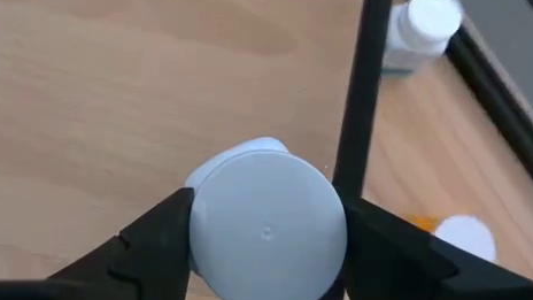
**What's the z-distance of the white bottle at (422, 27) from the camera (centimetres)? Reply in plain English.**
Approximately 27.2 cm.

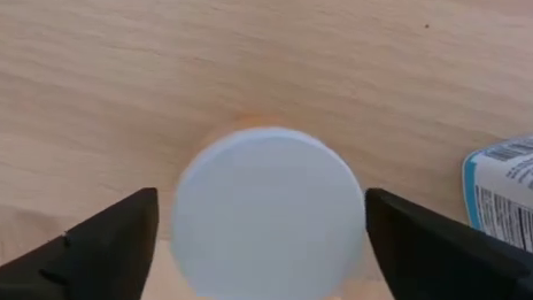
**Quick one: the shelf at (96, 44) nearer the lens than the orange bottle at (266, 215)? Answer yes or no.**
No.

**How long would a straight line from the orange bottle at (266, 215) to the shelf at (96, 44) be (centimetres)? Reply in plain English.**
roughly 10.5 cm

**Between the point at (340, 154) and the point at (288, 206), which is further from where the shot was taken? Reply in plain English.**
The point at (340, 154), it's more distant.

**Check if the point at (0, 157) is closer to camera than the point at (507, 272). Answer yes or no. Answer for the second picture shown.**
No.

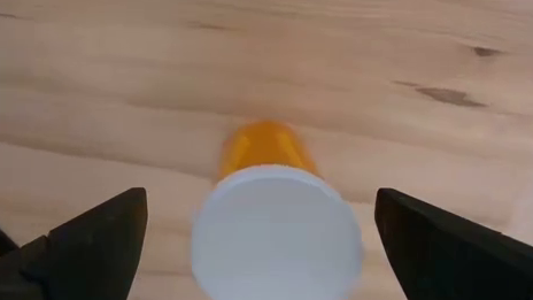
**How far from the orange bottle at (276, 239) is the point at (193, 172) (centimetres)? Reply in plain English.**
Estimated: 7.5 cm.

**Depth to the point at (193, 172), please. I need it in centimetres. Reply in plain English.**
Roughly 16.0 cm.

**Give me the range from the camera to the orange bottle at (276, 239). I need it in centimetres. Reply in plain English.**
It's about 9.5 cm away.

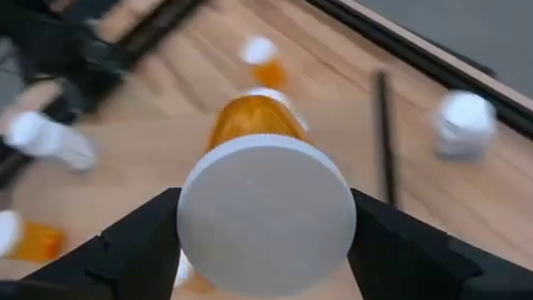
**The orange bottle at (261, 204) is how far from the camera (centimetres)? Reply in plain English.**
Roughly 9.1 cm from the viewpoint.

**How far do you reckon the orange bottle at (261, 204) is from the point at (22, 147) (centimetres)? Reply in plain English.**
35.5 cm or so.

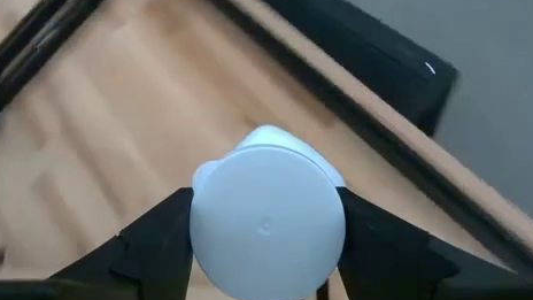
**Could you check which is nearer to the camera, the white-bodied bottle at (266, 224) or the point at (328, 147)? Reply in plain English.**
That would be the white-bodied bottle at (266, 224).

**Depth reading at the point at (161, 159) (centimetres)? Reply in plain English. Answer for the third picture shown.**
15.8 cm from the camera.

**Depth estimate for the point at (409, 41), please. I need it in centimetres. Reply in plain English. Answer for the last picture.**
73.8 cm, roughly.

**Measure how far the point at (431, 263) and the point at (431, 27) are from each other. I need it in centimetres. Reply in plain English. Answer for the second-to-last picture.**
I get 160.5 cm.

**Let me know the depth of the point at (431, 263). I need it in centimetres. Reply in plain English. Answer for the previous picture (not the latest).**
It's roughly 6.9 cm from the lens.

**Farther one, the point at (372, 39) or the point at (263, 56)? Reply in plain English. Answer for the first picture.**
The point at (263, 56) is farther.

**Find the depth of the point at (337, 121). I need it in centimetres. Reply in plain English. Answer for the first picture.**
Approximately 18.2 cm.

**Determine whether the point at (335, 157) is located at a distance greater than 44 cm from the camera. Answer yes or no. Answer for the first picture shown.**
No.

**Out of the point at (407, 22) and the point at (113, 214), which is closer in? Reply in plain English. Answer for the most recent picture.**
The point at (113, 214) is the nearer one.

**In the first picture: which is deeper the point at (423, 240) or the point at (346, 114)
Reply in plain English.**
The point at (346, 114) is deeper.

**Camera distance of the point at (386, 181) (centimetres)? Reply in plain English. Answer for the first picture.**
I'd estimate 33.7 cm.

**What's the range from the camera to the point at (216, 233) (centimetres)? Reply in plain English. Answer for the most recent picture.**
9.2 cm or so.

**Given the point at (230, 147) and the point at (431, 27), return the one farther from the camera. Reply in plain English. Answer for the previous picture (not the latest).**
The point at (431, 27) is further.

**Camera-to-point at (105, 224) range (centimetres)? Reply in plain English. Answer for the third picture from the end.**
The point at (105, 224) sits about 7.7 cm away.

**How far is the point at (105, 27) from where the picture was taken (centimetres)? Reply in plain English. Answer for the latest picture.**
It's roughly 48.4 cm from the lens.

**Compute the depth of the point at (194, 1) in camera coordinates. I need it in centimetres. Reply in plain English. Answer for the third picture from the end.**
13.8 cm or so.

